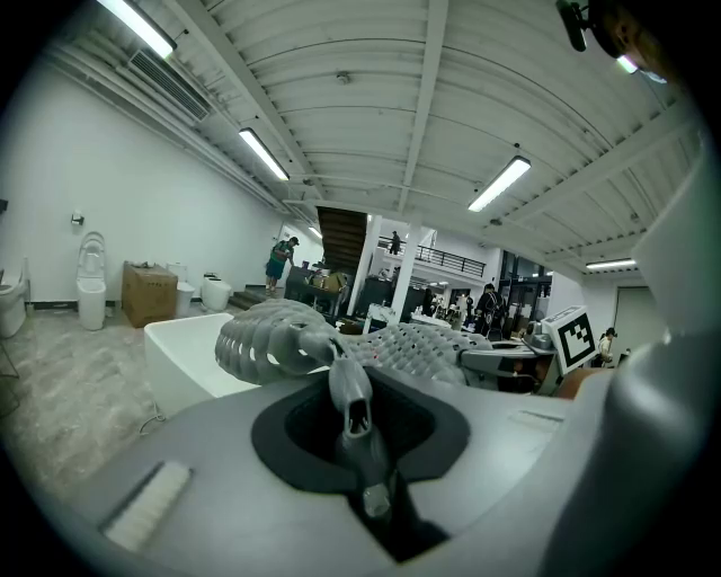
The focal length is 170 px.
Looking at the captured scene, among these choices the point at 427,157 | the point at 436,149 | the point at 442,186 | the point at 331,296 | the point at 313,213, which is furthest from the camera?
the point at 313,213

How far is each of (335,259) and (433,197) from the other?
3.376 metres

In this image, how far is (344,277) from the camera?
3689mm

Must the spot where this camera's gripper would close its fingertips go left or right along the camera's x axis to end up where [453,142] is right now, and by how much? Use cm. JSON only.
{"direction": "right", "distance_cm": 111.2}

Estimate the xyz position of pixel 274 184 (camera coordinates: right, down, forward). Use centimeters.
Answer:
(-185.0, -234.5, 331.3)

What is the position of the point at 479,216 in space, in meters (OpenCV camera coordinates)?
(2.463, -1.409, 2.830)

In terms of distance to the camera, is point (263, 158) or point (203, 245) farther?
point (203, 245)

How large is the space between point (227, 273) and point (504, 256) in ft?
32.531

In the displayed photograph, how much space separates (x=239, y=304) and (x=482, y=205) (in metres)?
4.607

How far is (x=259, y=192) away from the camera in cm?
310.4

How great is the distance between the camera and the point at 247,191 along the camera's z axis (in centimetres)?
313.6

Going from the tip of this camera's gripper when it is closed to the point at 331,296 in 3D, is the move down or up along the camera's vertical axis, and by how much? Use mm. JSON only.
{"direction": "down", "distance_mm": 127}

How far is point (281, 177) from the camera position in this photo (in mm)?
2460

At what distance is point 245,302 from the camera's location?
3.238 metres

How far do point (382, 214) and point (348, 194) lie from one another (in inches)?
33.82

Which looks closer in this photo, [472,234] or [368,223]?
[472,234]

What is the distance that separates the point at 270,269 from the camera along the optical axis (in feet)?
13.553

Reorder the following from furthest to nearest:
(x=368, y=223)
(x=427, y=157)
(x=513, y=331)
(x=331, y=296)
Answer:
1. (x=513, y=331)
2. (x=368, y=223)
3. (x=331, y=296)
4. (x=427, y=157)

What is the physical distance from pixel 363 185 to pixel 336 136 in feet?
3.993

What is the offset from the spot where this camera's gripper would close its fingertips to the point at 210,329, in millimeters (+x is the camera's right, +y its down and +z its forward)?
(-1002, 236, 828)

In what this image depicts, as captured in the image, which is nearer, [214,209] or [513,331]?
[214,209]

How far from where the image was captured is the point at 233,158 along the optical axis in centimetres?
239.4

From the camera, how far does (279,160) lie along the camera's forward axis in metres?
2.463

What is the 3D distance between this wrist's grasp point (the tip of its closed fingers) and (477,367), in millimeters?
161

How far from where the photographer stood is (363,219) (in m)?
4.009

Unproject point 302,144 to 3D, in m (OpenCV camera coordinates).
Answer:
(-0.799, -2.138, 2.053)

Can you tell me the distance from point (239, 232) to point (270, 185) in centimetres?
131.8
